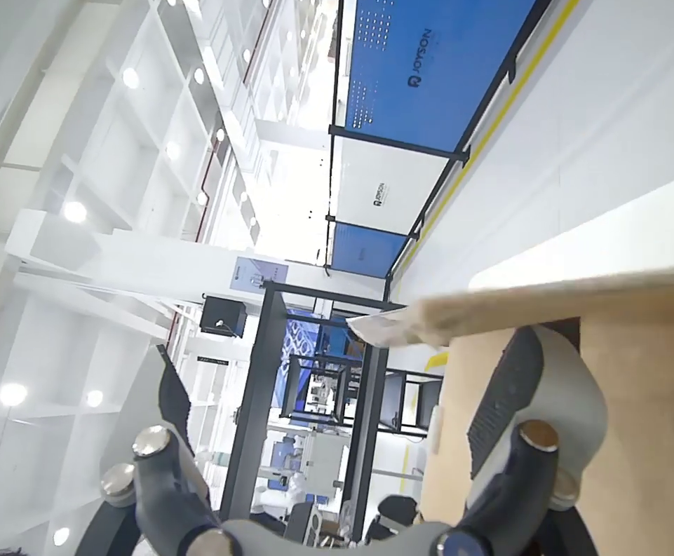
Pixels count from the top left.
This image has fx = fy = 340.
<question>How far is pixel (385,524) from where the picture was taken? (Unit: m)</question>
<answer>0.371 m</answer>
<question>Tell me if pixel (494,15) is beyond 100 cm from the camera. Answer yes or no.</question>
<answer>Yes</answer>
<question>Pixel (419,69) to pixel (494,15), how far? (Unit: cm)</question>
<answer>51.6 cm</answer>
